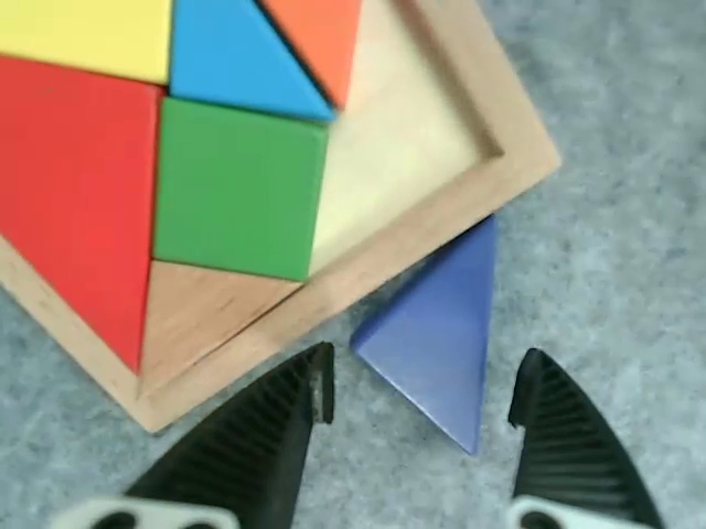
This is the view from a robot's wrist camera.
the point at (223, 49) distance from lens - 10.2 cm
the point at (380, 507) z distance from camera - 14.7 cm
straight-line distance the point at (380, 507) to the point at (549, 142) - 11.2 cm
